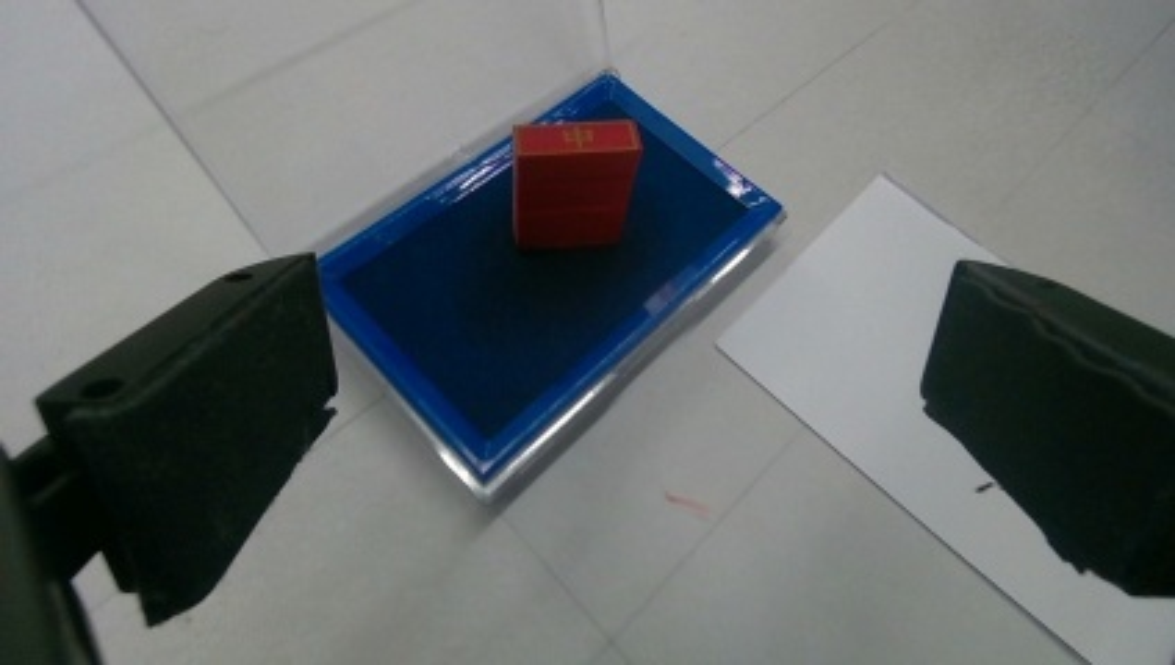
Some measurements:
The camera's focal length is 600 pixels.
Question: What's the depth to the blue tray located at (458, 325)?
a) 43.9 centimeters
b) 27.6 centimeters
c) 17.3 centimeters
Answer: c)

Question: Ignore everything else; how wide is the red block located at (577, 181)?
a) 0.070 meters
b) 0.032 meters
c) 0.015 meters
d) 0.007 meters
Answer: b)

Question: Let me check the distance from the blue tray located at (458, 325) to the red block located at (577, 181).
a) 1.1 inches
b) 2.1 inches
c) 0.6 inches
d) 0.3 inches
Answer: b)

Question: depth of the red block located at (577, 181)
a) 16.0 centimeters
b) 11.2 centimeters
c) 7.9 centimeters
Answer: a)

